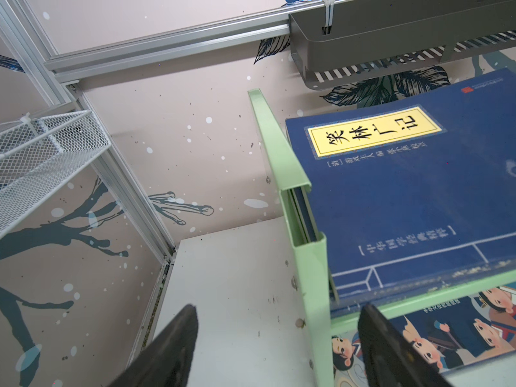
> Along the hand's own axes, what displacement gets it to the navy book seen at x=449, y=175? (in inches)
4.2 in to the right, then 1.4 in up, then 2.3 in forward
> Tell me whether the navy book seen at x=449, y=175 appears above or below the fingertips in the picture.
above
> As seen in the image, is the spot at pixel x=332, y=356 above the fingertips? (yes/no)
no
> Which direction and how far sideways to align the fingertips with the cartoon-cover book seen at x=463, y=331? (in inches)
7.3 in to the right
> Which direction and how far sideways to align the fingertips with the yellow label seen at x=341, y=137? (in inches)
2.0 in to the right
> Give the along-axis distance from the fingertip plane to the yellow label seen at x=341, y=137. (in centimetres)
about 9.8 cm
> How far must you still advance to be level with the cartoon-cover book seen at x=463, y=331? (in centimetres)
about 6.8 cm
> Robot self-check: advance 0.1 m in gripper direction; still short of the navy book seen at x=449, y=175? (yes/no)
no
